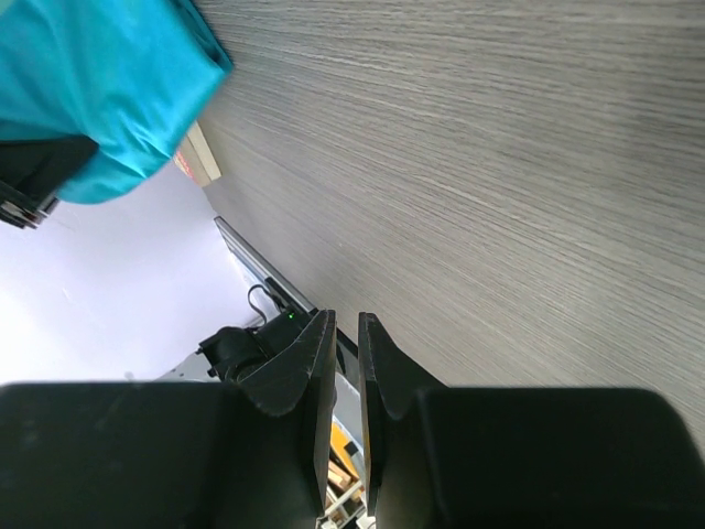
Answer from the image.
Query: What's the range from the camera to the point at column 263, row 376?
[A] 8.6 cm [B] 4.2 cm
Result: A
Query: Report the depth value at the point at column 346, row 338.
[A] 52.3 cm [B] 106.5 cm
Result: A
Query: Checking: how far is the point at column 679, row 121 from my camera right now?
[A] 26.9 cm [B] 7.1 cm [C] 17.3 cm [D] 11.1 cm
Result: D
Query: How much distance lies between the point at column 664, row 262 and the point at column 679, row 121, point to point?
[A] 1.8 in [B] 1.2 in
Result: A
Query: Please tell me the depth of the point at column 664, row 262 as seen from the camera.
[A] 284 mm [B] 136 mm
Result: B
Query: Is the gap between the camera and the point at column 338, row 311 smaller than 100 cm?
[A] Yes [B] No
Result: A
